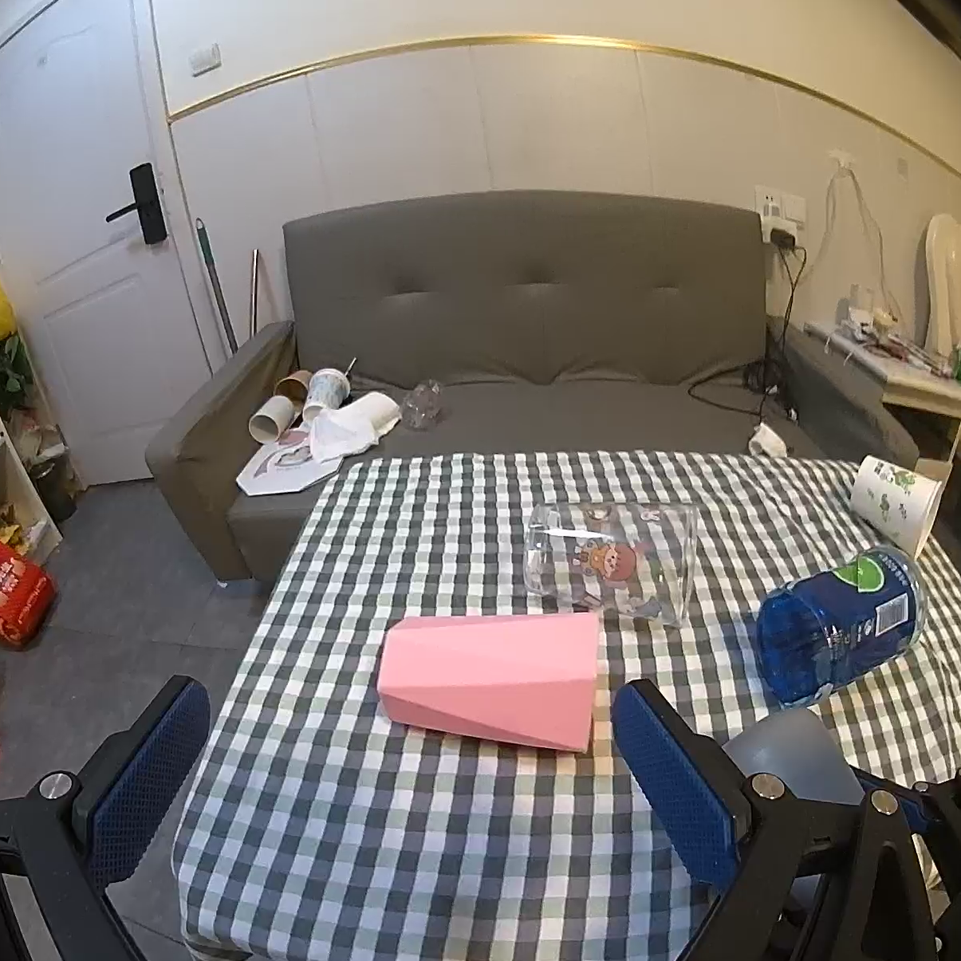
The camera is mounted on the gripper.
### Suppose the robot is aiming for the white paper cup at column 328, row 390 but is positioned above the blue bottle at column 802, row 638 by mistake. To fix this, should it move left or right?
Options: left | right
left

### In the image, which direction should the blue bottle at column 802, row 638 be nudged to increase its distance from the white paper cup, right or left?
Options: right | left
right

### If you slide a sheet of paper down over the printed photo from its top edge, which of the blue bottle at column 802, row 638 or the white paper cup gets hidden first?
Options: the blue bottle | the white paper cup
the white paper cup

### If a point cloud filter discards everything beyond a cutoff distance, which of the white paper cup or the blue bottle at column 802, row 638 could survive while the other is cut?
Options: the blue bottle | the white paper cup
the blue bottle

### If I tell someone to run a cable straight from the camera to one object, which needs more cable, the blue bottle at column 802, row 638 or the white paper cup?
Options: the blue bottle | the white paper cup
the white paper cup

